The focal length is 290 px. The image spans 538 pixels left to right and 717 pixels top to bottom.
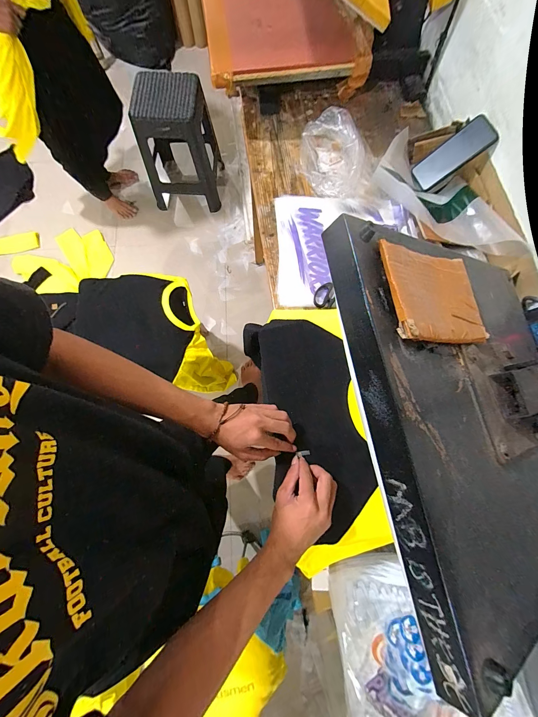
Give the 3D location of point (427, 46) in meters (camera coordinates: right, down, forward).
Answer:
(0.410, -0.804, 0.731)

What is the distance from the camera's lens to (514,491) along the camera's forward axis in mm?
285

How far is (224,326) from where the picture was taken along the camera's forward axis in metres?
1.438

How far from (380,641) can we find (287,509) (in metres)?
0.349

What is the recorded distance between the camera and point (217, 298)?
146.9 cm

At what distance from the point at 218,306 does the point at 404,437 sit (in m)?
1.328

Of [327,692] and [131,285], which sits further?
[327,692]

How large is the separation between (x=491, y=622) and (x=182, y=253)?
1.630 meters

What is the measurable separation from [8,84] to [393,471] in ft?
5.532

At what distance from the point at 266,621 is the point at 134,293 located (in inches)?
39.74

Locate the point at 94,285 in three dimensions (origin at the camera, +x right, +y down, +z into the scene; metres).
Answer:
(-0.564, -0.238, 0.934)

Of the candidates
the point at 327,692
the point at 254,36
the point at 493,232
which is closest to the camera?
the point at 493,232

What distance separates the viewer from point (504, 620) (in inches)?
8.91

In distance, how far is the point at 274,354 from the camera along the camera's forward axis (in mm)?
564

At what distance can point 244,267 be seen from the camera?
1.492 m

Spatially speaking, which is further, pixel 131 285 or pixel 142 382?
pixel 131 285

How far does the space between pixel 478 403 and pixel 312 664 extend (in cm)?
137.3

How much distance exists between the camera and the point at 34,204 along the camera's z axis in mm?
1592

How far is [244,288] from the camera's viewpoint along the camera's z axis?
4.884 feet

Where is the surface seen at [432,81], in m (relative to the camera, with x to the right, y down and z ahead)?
(0.431, -0.732, 0.749)

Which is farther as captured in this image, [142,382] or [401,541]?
[142,382]

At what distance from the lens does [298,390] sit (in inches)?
21.86

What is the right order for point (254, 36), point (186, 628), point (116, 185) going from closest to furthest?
1. point (186, 628)
2. point (254, 36)
3. point (116, 185)
